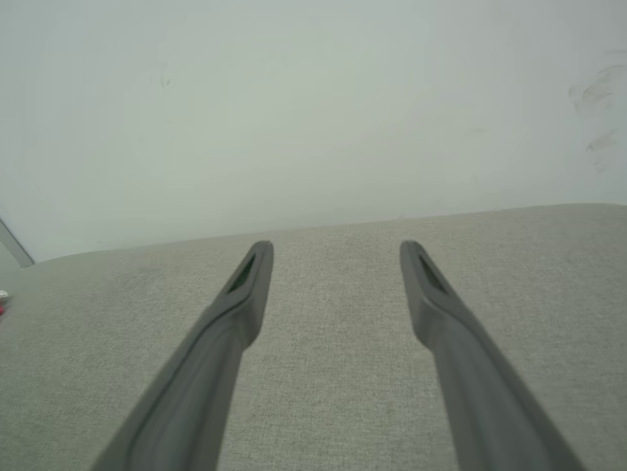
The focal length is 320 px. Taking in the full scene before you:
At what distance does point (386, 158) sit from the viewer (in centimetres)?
59.8

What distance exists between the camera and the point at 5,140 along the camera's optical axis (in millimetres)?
738

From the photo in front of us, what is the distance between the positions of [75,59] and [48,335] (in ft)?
1.721

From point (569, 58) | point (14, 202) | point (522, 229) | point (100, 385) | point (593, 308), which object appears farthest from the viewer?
point (14, 202)

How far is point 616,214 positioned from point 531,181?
20.7cm

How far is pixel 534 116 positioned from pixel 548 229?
0.844ft

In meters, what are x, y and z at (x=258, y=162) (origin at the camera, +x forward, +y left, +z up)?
(0.649, 0.109, 0.147)

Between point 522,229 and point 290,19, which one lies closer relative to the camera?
point 522,229

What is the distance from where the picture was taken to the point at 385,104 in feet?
1.809

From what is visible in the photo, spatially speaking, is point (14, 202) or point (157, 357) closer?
point (157, 357)

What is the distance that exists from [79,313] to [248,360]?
27.7 cm

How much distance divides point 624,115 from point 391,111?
390mm

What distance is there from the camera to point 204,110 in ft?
2.024

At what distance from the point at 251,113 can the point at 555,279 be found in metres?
0.542

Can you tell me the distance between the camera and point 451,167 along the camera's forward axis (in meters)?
0.584

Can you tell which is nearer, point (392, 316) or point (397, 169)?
point (392, 316)

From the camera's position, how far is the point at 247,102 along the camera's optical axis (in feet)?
1.948

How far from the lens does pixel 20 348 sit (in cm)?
38.6

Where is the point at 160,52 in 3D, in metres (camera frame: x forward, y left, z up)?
(0.578, 0.276, 0.330)

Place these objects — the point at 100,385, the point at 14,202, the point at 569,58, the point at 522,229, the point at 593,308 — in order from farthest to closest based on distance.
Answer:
the point at 14,202, the point at 569,58, the point at 522,229, the point at 100,385, the point at 593,308

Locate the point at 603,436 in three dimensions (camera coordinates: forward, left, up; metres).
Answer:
(0.183, -0.184, -0.128)

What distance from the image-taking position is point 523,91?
1.638 ft

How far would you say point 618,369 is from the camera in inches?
8.39
